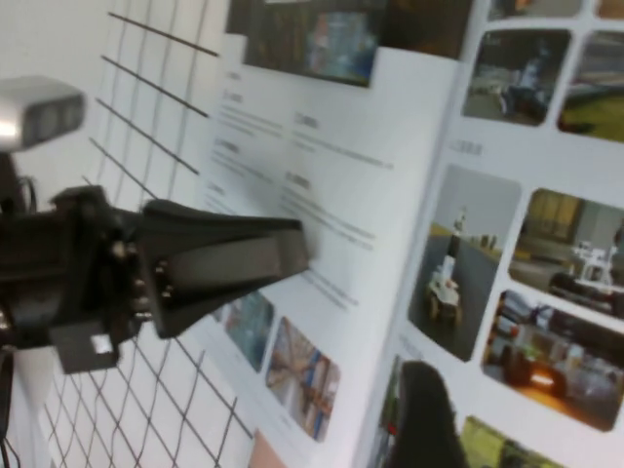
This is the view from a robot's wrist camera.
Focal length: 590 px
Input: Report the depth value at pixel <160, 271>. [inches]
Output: I'd estimate 10.6 inches.
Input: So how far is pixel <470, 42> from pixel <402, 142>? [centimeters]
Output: Approximately 4.6 centimeters.
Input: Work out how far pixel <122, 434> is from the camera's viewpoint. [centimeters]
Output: Roughly 52.3 centimeters from the viewpoint.
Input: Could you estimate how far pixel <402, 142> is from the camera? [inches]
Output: About 9.6 inches from the camera.
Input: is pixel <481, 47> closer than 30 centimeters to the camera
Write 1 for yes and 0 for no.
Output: 1
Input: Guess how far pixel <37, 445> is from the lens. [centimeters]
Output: The camera is 72.2 centimeters from pixel <37, 445>.
